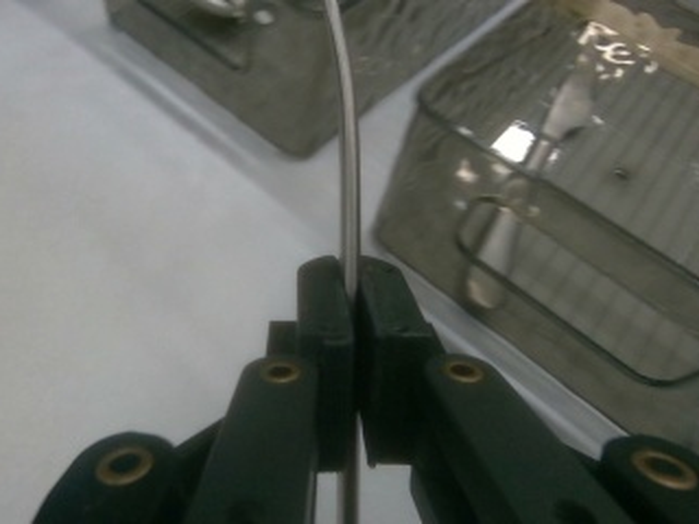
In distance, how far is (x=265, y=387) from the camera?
64mm

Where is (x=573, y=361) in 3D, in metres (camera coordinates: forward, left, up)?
(0.181, -0.081, -0.036)

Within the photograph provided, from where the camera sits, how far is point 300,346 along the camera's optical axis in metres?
0.075

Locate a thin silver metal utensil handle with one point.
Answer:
[346,143]

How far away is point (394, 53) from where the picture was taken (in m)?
0.234

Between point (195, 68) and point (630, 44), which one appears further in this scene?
point (630, 44)

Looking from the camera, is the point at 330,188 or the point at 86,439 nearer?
the point at 86,439

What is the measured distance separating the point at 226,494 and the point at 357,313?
4.4 centimetres

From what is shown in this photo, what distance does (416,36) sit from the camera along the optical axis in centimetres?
24.3

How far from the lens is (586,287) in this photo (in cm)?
15.6

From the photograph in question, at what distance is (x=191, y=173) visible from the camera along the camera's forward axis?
21.5cm

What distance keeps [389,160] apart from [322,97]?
0.177 feet

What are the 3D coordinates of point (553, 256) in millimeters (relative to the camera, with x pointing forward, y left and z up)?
(156, -64, 2)

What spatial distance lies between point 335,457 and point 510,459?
2.9cm

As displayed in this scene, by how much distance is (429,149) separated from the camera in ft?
0.524

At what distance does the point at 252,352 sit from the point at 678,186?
0.799 feet

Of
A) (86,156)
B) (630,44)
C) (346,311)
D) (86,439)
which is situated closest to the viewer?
(346,311)

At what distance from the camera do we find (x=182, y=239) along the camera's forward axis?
0.197m
